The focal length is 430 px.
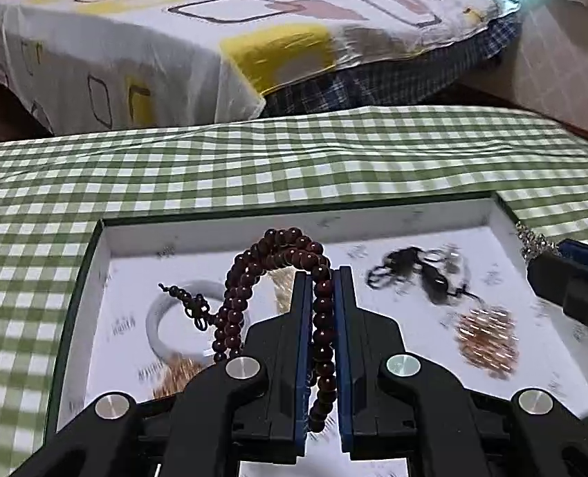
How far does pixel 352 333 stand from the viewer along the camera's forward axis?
0.10 meters

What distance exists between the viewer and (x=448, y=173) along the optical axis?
40.7 cm

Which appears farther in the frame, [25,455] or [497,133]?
[497,133]

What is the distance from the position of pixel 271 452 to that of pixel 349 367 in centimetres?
2.4

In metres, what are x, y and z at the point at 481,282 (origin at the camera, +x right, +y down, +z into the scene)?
(0.142, 0.037, 0.302)

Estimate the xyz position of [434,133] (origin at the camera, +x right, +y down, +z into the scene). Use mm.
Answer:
(183, -135, 522)

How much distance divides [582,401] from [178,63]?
628mm

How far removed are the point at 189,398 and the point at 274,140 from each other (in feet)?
1.43

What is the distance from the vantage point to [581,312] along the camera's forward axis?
11.7cm

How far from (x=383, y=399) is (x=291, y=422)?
0.02 meters

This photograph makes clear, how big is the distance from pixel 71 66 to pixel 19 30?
510 mm

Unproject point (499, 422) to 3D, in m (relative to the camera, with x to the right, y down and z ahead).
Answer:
(0.038, 0.037, 0.070)

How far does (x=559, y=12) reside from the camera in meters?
1.24

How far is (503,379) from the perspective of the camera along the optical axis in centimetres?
23.8

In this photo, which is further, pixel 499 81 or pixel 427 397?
pixel 499 81

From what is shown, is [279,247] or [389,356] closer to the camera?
[389,356]

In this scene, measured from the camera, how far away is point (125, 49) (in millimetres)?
653

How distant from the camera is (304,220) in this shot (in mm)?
323

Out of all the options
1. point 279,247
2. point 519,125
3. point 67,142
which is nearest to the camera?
point 279,247

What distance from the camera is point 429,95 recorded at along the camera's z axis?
107.2 cm

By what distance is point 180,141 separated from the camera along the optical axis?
1.515 feet

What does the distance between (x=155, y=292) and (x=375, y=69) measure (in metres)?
0.67

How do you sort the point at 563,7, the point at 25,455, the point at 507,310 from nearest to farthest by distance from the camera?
the point at 25,455 → the point at 507,310 → the point at 563,7
